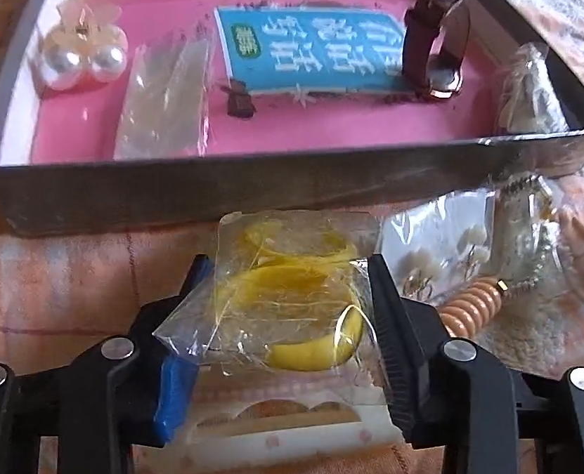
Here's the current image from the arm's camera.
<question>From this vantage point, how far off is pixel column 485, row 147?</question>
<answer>16.0 cm or so.</answer>
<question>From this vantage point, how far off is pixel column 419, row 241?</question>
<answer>15.4 cm or so.</answer>
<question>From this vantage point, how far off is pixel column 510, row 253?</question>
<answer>17.9 cm or so.</answer>
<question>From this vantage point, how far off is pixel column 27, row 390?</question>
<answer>7.2 cm or so.</answer>
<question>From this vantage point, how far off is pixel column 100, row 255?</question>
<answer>14.5 cm or so.</answer>
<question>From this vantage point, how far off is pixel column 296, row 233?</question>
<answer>12.8 cm or so.</answer>
